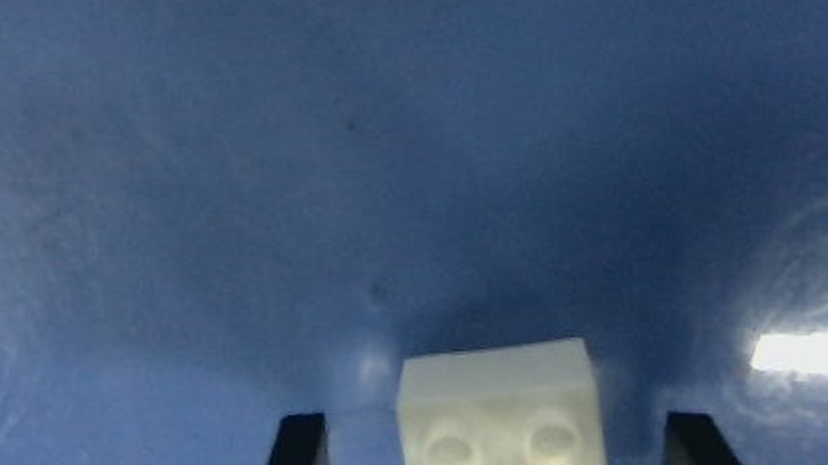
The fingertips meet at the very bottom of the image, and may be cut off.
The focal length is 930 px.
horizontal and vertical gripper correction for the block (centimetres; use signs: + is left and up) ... (0, 1)
